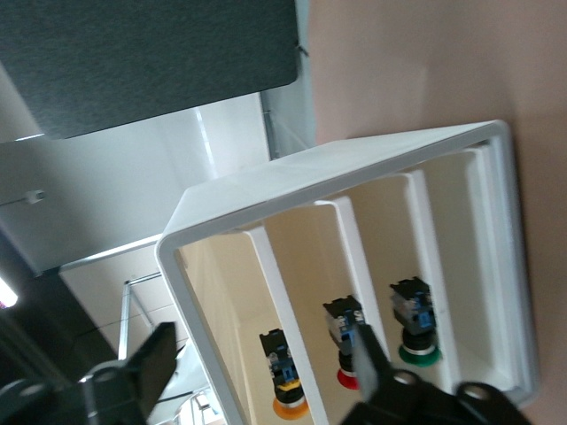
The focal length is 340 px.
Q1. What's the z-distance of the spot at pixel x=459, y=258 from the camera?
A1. approximately 349 millimeters

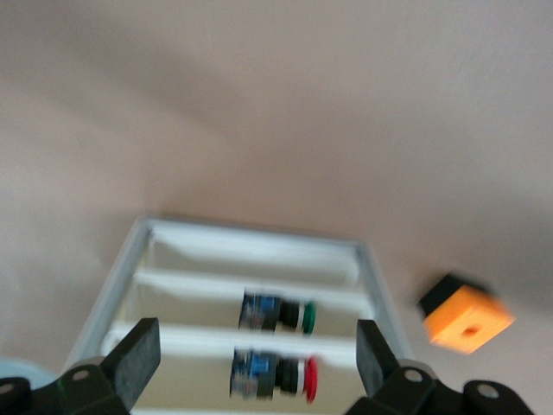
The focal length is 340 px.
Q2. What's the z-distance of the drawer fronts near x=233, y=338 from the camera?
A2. approximately 297 millimeters

